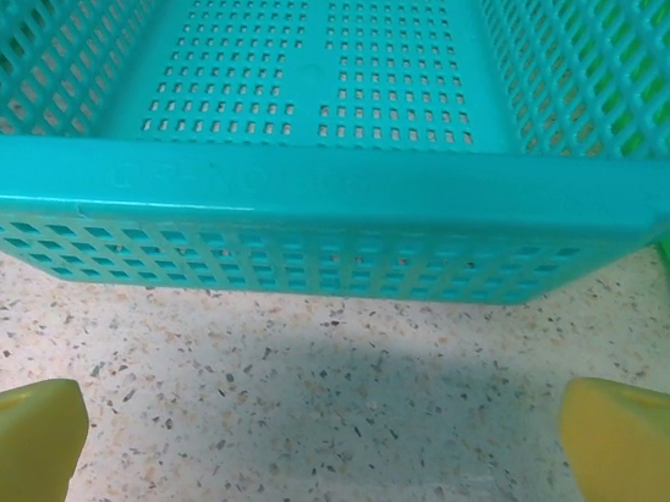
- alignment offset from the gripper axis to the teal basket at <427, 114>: right 6 cm, up 1 cm
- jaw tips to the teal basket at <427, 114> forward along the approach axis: 18 cm
